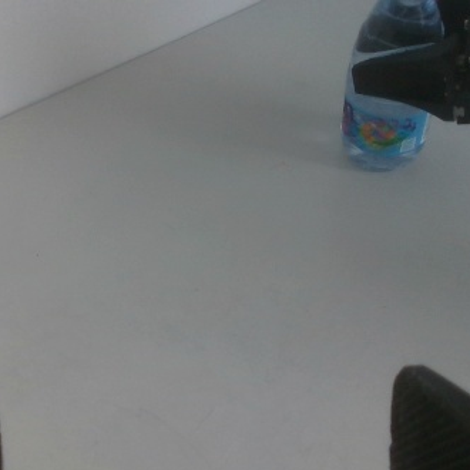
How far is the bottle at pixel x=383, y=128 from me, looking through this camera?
47.7 centimetres or so.

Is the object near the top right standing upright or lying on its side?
It is standing upright.

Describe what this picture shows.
A clear plastic bottle with a colourful, mostly blue label stands on a plain pale surface, with dark gripper parts at the right edge.

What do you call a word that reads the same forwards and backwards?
A palindrome

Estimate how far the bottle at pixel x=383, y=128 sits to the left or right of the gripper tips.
Roughly 14.7 centimetres to the right.

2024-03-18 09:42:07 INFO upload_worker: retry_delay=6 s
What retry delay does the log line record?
6 s

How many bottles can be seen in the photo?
There is one bottle.

